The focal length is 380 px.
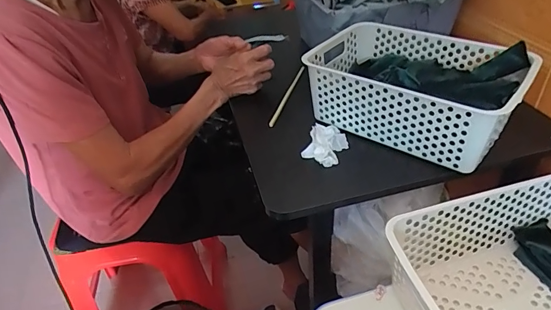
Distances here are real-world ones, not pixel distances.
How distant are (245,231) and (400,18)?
589mm

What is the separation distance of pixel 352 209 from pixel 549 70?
17.01 inches

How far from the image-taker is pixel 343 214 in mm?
599

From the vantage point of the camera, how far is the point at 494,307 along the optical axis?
19.48 inches

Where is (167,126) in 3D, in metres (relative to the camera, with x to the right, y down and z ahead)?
(-0.201, -0.054, 0.717)

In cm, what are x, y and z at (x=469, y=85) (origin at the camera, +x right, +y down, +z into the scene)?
(30.6, -11.0, 60.4)

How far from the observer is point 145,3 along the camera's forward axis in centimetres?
175.8

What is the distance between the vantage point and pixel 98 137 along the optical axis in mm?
643

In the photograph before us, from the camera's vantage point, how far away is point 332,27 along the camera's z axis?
0.82 m

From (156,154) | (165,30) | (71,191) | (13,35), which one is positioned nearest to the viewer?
(13,35)

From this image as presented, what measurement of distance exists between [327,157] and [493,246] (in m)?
0.28

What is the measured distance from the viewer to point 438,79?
60.7 cm

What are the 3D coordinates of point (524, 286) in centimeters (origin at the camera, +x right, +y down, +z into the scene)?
(33.8, 17.8, 51.7)

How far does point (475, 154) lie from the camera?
53.2cm

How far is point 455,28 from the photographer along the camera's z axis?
0.87 meters

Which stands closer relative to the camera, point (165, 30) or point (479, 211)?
point (479, 211)

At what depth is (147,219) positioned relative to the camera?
0.81 m

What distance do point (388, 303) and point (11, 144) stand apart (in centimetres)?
74.7

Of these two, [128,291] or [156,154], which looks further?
[128,291]

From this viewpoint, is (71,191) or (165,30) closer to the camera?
(71,191)

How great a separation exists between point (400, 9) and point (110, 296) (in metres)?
1.33

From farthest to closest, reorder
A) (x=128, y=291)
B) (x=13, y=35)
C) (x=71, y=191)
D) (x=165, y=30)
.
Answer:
1. (x=165, y=30)
2. (x=128, y=291)
3. (x=71, y=191)
4. (x=13, y=35)

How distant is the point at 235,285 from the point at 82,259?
0.73 m
